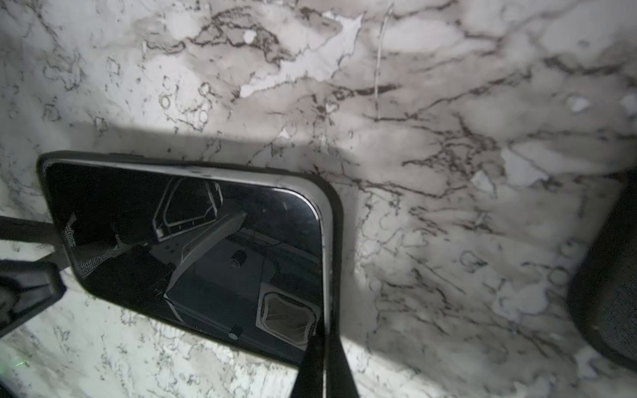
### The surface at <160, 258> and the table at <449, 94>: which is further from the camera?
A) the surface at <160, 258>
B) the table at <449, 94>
A

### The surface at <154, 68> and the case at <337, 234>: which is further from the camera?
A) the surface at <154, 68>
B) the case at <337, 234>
A

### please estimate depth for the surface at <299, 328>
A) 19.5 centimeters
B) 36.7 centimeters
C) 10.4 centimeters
C

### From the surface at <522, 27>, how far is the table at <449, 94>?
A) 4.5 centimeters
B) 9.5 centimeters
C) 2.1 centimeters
C

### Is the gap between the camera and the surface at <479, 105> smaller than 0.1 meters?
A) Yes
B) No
A

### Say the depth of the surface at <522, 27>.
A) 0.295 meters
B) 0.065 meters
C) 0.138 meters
B

